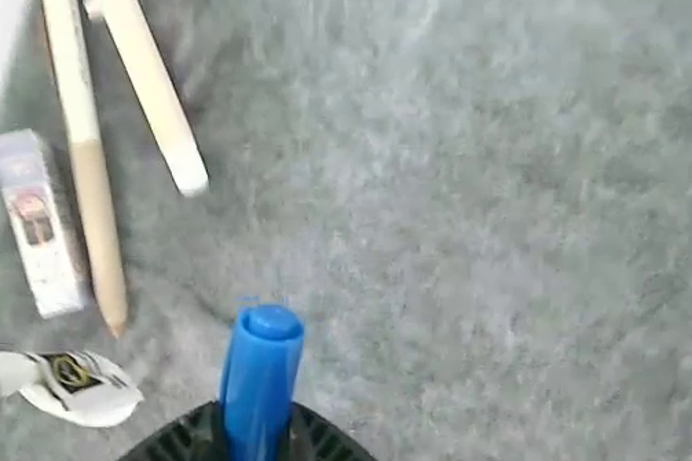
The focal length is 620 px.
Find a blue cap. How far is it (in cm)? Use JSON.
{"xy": [256, 372], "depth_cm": 11.9}
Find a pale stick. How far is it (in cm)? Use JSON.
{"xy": [154, 88], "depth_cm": 21.0}
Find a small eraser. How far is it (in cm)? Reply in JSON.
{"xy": [37, 222], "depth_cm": 21.4}
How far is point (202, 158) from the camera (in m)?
0.218
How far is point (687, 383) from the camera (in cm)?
22.2
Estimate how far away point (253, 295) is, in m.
0.226
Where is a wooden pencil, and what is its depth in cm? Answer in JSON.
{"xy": [87, 186], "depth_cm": 21.5}
